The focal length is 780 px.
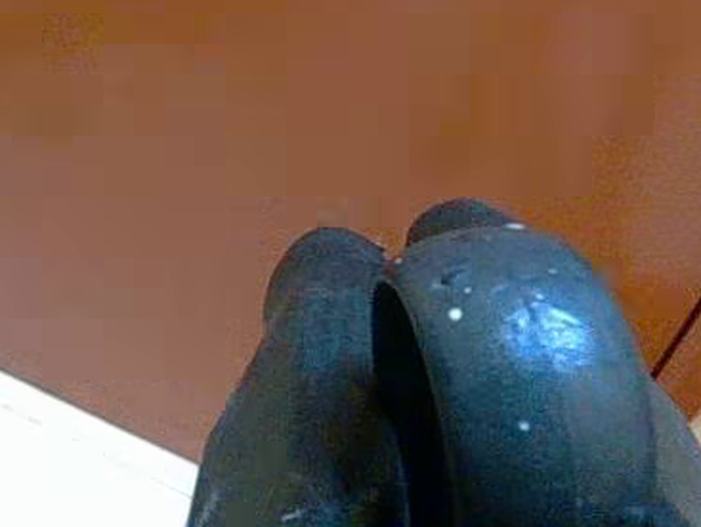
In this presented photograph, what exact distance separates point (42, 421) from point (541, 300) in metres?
0.893

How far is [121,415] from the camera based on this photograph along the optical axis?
0.832 metres

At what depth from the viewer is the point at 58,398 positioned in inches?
33.96

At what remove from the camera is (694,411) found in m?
0.526

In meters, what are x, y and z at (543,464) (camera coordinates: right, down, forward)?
(0.014, 0.015, 0.058)

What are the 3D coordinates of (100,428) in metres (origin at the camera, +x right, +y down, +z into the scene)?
(-0.272, 0.179, 0.850)

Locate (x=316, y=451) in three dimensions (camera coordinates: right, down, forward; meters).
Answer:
(-0.003, 0.014, 0.059)

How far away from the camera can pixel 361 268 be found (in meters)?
0.079

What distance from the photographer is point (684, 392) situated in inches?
20.57

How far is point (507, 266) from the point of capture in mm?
62

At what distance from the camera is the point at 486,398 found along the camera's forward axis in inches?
2.24

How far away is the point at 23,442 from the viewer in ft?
2.819

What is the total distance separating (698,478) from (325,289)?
36 millimetres

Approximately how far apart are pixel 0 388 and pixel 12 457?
0.083 metres

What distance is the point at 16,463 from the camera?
840 millimetres

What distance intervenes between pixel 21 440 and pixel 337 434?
897mm
